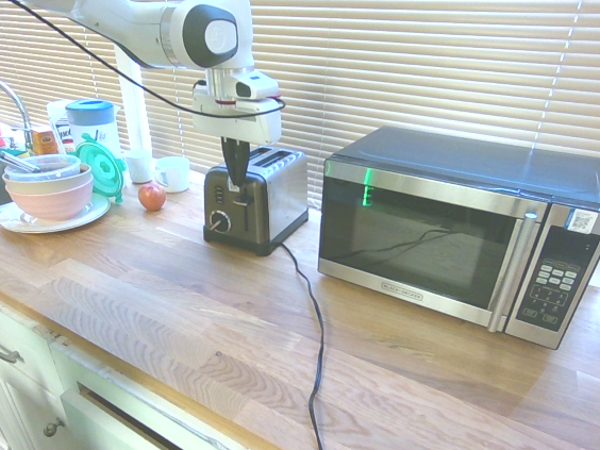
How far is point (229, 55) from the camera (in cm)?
64.7
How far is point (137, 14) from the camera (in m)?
0.629
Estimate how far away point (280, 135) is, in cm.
73.2
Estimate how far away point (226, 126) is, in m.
0.770
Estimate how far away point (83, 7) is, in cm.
55.1
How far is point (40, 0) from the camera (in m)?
0.439
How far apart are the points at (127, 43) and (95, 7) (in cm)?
7.4
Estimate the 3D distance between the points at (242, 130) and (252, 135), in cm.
2.6
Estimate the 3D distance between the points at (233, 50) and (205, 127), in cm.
18.8
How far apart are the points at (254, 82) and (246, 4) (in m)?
0.115
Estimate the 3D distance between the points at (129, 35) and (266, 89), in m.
0.222
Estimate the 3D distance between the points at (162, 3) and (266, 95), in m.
0.200
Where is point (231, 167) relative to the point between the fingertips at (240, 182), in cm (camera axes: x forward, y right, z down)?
-1.8, -1.7, -2.6
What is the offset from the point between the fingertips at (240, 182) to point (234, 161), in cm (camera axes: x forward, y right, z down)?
-2.4, -1.0, -3.7
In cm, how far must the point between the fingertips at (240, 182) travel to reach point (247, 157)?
5.8
